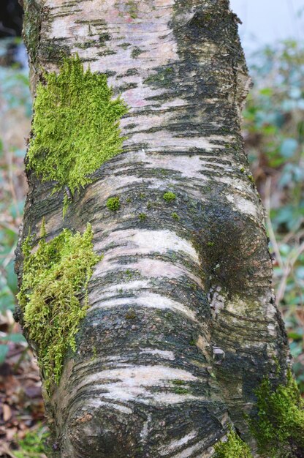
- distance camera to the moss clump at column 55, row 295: 31.6 inches
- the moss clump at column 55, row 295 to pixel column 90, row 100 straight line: 9.9 inches
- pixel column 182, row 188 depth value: 32.9 inches
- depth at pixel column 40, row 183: 35.6 inches
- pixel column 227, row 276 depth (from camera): 33.9 inches
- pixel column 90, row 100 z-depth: 34.6 inches
